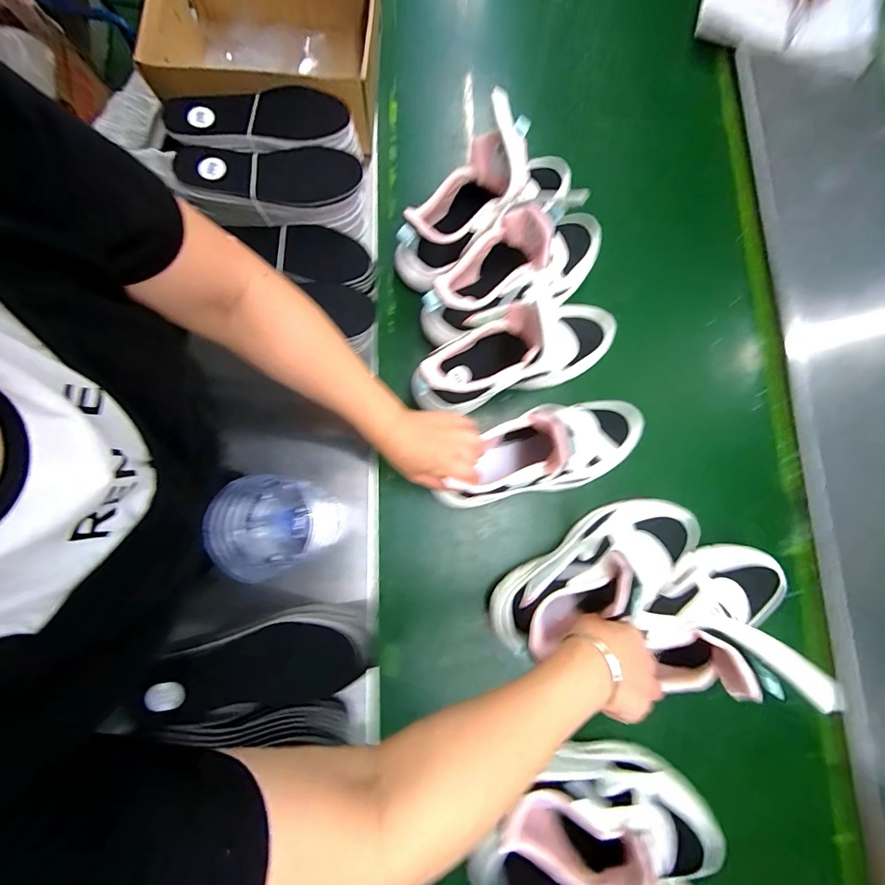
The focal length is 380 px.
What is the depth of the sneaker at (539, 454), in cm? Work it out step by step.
Edge pixels: (433, 492), (629, 454)
Real span parallel to the image plane ~ 22.7 cm
Span in the image = sqrt((629 - 433)**2 + (492 - 454)**2) = 200 px
Depth = focal length * real span / span in the image = 380 * 22.7 / 200 = 43.1 cm
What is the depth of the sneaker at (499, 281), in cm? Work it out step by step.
Edge pixels: (422, 297), (601, 234)
Real span parallel to the image plane ~ 22.7 cm
Span in the image = sqrt((601 - 422)**2 + (297 - 234)**2) = 190 px
Depth = focal length * real span / span in the image = 380 * 22.7 / 190 = 45.4 cm
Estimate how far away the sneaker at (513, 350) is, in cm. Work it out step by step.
Edge pixels: (411, 383), (614, 320)
Real span parallel to the image plane ~ 25.2 cm
Span in the image = sqrt((614 - 411)**2 + (383 - 320)**2) = 213 px
Depth = focal length * real span / span in the image = 380 * 25.2 / 213 = 45.0 cm
